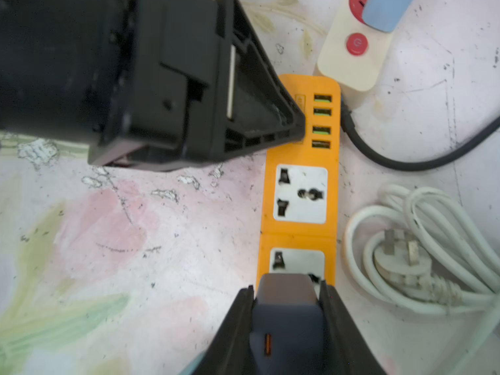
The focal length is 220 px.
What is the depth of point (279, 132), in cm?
12.4
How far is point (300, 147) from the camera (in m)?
0.147
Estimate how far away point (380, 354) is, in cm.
15.9
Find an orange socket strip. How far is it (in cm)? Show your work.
Location: (316, 93)
Edge pixels: (298, 249), (310, 76)
Size in pixels = sqrt((310 - 298)**2 + (249 - 76)**2) = 173 px
True size ~ 10.9 cm
Distance from the camera = focal length * true size / size in pixels = 220 * 10.9 / 173 = 13.9 cm
